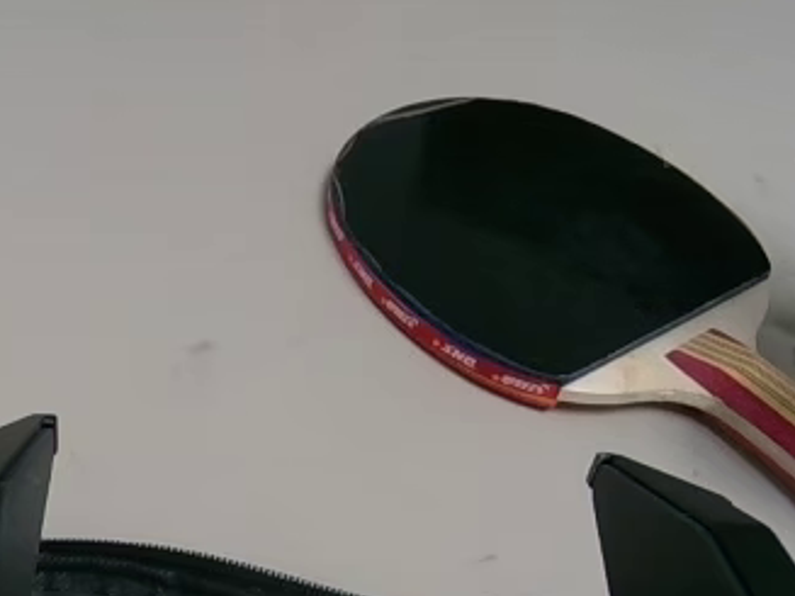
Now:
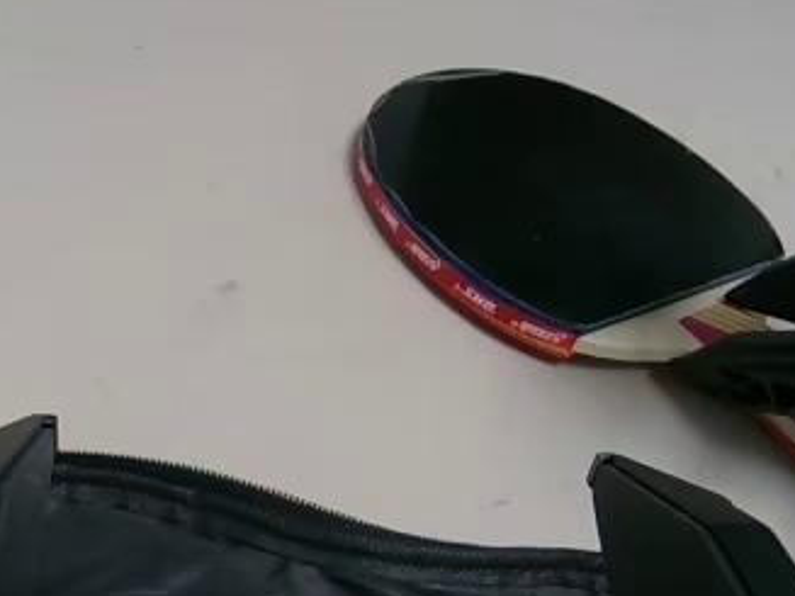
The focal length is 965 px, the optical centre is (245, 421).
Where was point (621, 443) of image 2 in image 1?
hidden
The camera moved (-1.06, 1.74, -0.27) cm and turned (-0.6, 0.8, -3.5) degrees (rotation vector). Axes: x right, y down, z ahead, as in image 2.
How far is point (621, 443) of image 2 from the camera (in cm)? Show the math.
Match in image 1: hidden, so can't triangulate
Estimated depth ≈ 30.2 cm
